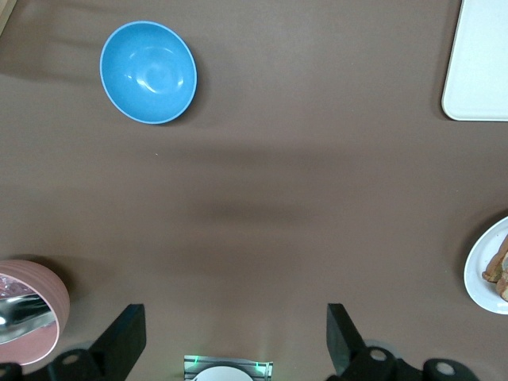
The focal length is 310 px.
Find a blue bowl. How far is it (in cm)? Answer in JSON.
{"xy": [148, 75], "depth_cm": 46.3}
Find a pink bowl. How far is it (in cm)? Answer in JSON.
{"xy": [32, 347], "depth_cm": 56.8}
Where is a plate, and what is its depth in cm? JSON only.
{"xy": [482, 293], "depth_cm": 58.0}
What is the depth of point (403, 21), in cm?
44.9
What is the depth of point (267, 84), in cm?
47.8
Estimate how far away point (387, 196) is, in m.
0.54
